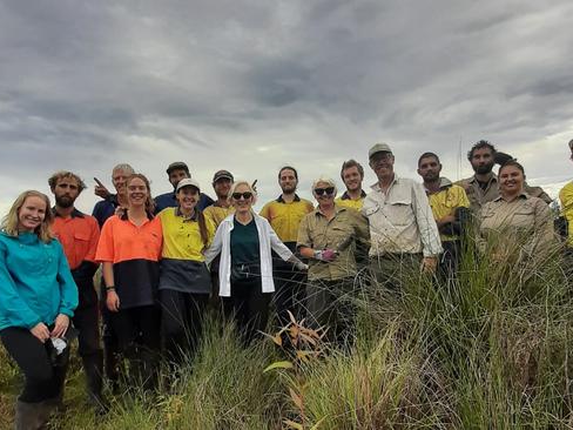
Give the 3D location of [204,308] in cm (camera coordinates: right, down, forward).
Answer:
(-89, 102, 514)

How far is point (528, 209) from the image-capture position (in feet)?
14.5

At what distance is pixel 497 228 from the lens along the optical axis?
13.0ft

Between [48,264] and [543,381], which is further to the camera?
[48,264]

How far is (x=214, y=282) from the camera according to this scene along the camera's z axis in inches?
231

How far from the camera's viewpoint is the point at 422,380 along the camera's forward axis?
311cm

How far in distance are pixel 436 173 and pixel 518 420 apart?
11.8 ft

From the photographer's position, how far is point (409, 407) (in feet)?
9.59

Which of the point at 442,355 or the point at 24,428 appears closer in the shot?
the point at 442,355

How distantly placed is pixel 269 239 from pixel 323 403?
2761 mm

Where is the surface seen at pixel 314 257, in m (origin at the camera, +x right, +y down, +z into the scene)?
(0.30, 0.47, 5.28)

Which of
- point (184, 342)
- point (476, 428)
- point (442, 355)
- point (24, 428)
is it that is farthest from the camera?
point (184, 342)

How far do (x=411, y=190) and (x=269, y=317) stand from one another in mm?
2086

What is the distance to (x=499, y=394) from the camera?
2709 millimetres

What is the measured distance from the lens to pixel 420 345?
3.39m

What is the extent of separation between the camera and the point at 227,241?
5400 mm

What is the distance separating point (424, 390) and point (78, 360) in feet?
15.8

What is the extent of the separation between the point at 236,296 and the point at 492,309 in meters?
2.93

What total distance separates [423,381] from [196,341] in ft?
8.24

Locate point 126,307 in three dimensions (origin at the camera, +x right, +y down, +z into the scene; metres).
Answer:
(-1.62, 0.93, 4.75)

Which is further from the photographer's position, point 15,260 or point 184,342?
point 184,342

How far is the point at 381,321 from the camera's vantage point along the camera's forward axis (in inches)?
147

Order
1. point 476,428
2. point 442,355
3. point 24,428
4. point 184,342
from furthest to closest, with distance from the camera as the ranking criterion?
1. point 184,342
2. point 24,428
3. point 442,355
4. point 476,428
